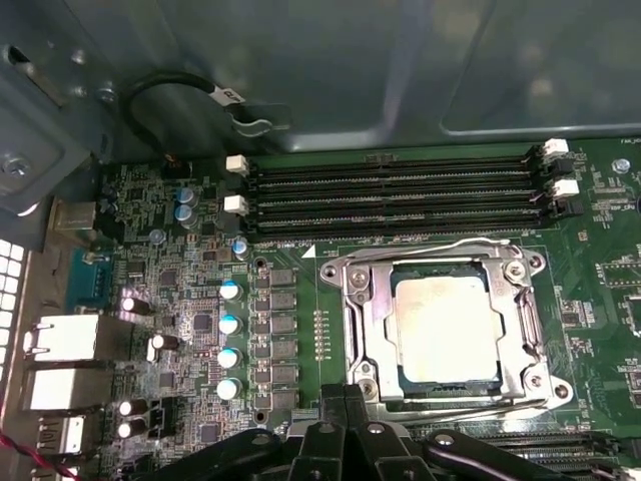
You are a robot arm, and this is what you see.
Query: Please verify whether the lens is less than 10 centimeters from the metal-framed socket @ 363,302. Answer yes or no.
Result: no
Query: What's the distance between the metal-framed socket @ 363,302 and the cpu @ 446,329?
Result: 3.6 centimeters
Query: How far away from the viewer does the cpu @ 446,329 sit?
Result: 16.6 centimeters
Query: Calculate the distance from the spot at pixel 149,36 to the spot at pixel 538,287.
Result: 18.6 centimeters
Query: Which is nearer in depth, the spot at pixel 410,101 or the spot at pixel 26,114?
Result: the spot at pixel 26,114
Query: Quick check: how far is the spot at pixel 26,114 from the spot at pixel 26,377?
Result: 9.3 centimeters
